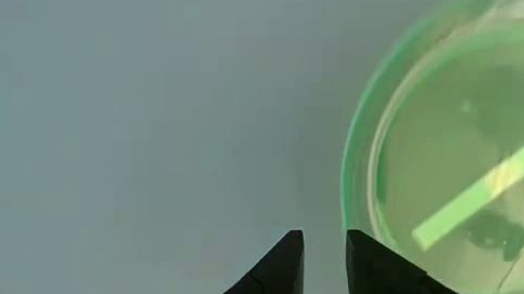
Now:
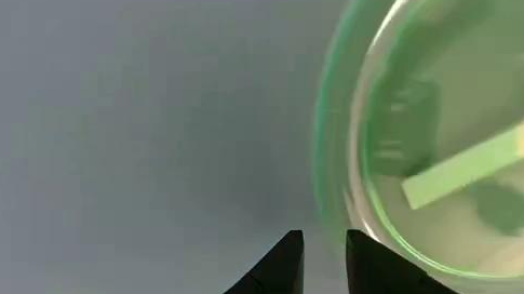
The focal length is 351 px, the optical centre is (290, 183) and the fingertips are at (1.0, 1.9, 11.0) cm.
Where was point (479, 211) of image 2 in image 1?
[477, 242]
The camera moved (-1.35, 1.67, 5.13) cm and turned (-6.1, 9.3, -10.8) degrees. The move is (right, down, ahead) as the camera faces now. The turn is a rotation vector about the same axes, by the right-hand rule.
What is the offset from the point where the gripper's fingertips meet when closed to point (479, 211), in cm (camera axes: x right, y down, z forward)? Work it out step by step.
Match in image 1: (477, 242)
Lens distortion: small
Corrected for the turn = (477, 242) rotated by (6.1, -9.3, 10.8) degrees = (398, 228)
Parallax in x = 398 - 479 = -81 px
Pixels from centre = 398 - 290 = 108 px
Depth = (focal length · move right - pixels from centre · move ahead) / parallax = (351 · (-1.35) - 108 · 5.13) / (-81) = (-473.85 - 554.04) / (-81) = -1027.89 / (-81) = 12.7 cm
Right of the camera = (x - centre x) · depth / focal length = (479 - 290) · 12.7 / 351 = 6.8 cm
Down from the camera = (y - centre y) · depth / focal length = (211 - 183) · 12.7 / 351 = 1.0 cm
From the fingertips = (right, down, depth) - fingertips = (6.8, 1.0, 12.7) - (1.0, 1.9, 11.0) = (5.8, -0.9, 1.7) cm
Would the fingertips close on that exact spot? no
